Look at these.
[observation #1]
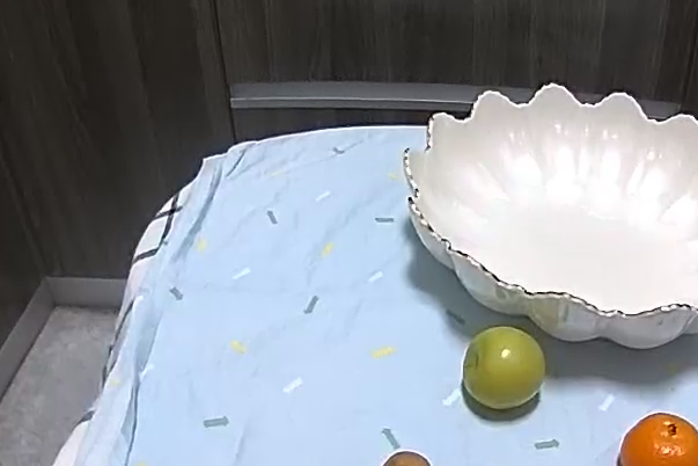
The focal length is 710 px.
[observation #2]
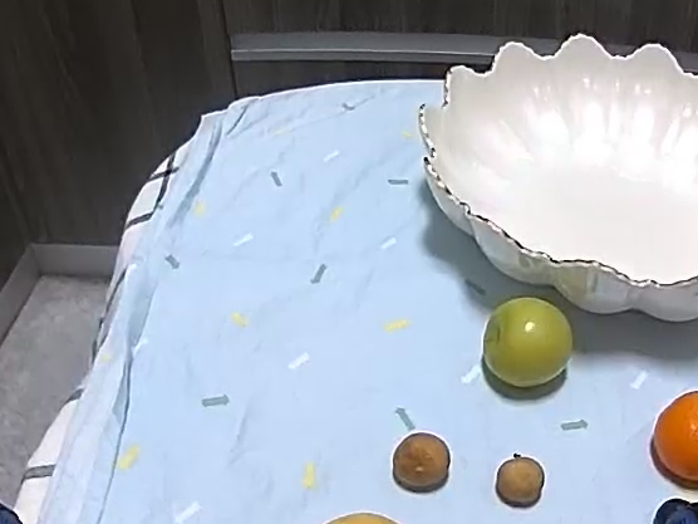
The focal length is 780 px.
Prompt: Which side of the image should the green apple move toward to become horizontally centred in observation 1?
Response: left

